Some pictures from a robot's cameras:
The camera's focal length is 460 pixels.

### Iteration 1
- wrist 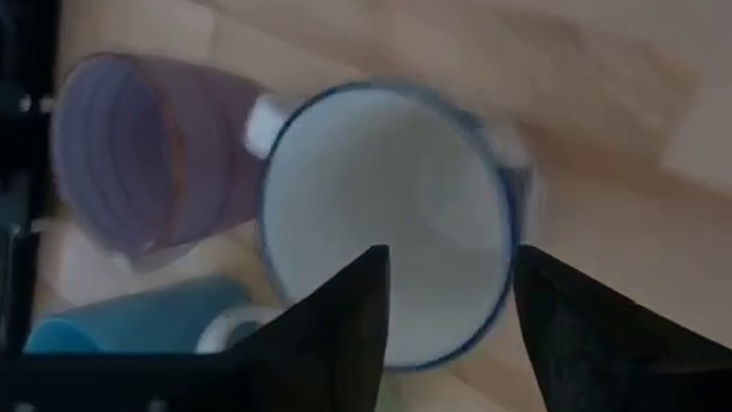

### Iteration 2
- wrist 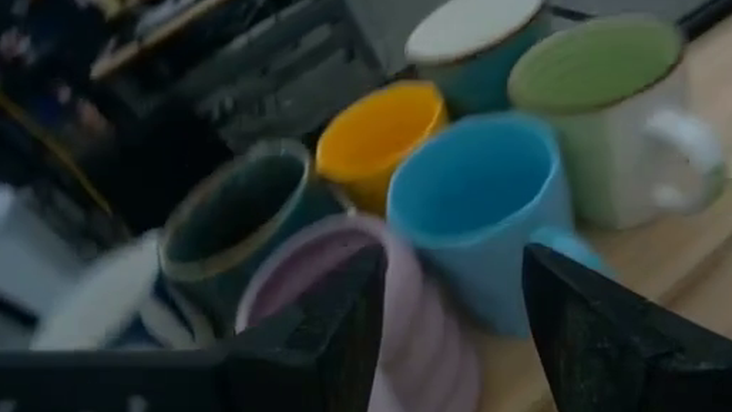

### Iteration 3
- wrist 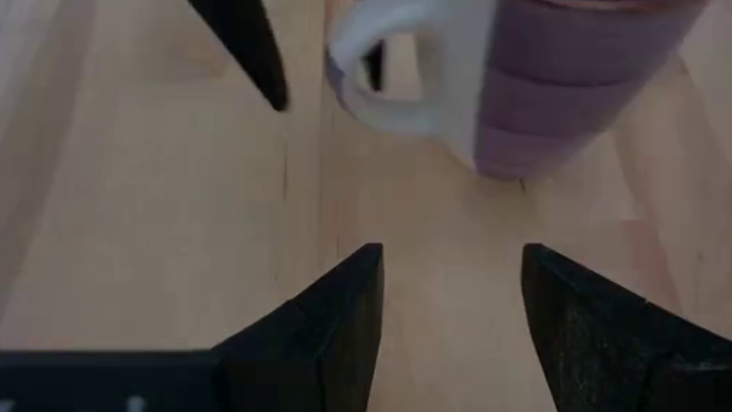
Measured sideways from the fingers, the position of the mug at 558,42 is 0.024 m to the right.
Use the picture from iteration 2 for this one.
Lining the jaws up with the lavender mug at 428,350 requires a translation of 0.006 m to the left and 0.077 m down.
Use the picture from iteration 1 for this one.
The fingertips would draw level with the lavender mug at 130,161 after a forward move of 0.104 m.
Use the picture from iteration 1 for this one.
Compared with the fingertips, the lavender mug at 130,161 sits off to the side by 0.143 m to the left.
